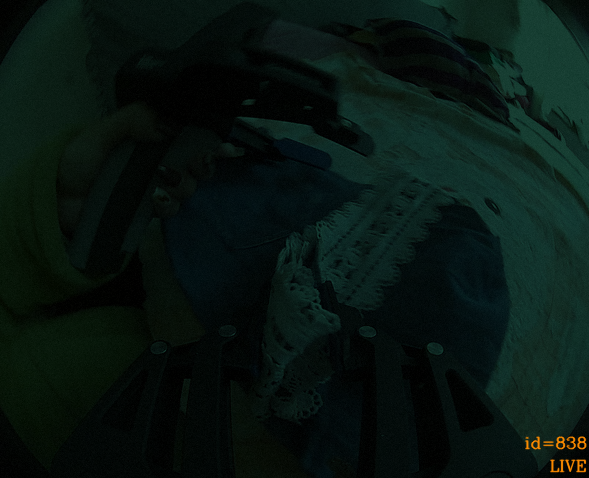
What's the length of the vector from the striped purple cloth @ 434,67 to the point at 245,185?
around 0.678 meters
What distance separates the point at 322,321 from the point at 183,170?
around 0.110 meters
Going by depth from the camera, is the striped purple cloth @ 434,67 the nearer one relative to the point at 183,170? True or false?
false
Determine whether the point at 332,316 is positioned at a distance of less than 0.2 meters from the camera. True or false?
true
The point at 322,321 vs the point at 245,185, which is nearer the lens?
the point at 322,321
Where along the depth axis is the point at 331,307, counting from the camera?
around 0.092 meters
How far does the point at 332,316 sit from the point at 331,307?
around 0.010 meters
